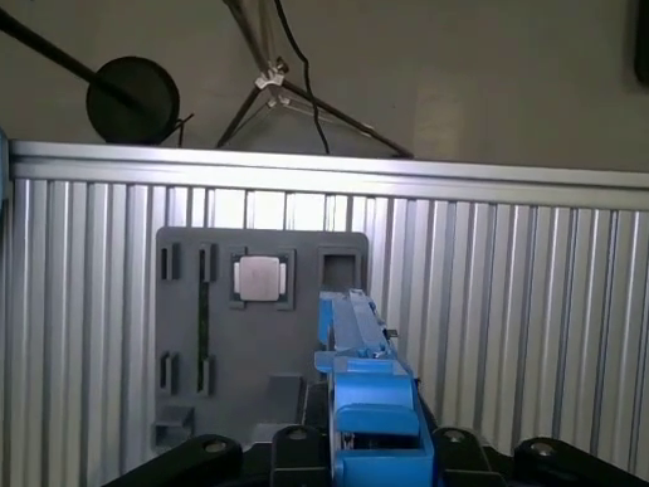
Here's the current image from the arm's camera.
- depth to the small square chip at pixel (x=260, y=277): 18.7 inches
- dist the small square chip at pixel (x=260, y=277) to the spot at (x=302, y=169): 4.5 inches
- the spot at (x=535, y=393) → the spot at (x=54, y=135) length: 49.4 inches
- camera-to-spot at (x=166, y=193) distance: 19.3 inches
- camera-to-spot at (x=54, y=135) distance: 49.6 inches
